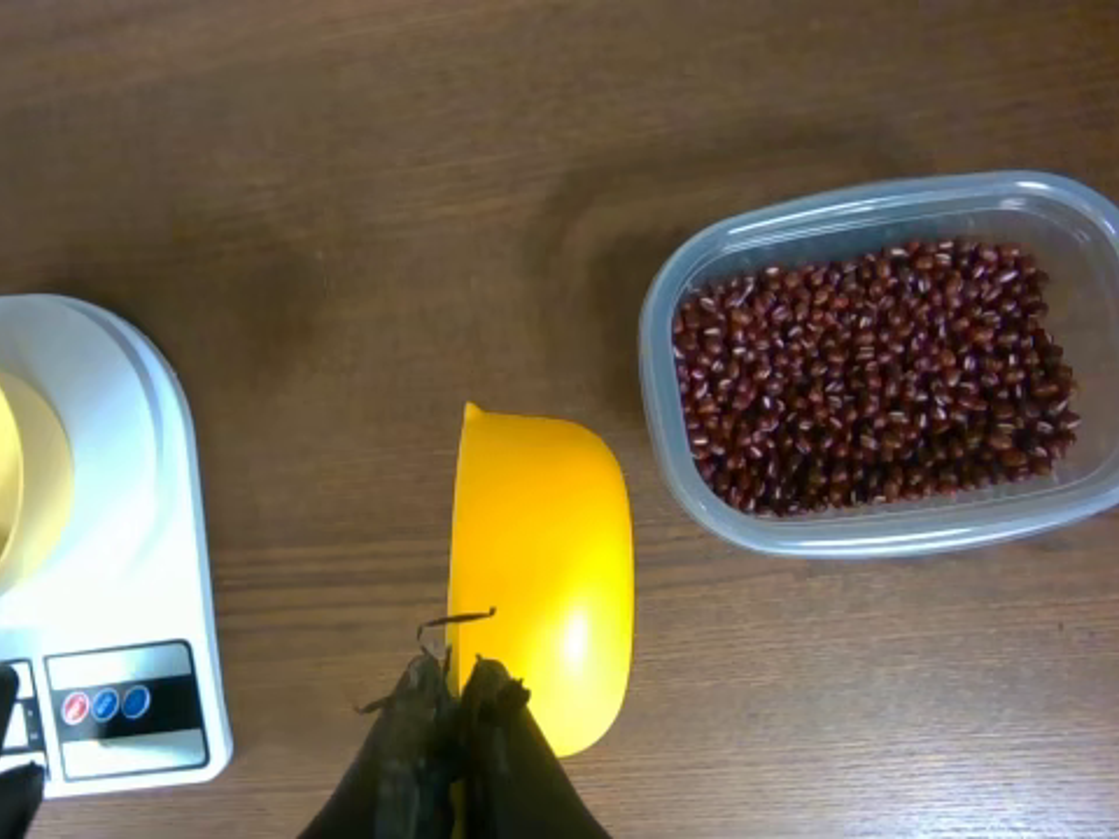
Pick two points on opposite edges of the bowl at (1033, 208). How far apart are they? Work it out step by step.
Real span ≈ 12.3 cm
Edges: (870, 184), (944, 549)
Apparent span = sqrt((944 - 870)^2 + (549 - 184)^2) = 372 px
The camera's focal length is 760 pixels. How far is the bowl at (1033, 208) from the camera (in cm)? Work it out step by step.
Depth = focal length * real span / apparent span = 760 * 12.3 / 372 = 25.1 cm
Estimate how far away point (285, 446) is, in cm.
34.8
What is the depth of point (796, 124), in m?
0.34
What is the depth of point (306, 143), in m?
0.36
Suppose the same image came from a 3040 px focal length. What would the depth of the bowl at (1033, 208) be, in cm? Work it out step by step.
Depth = focal length * real span / apparent span = 3040 * 12.3 / 372 = 100.5 cm
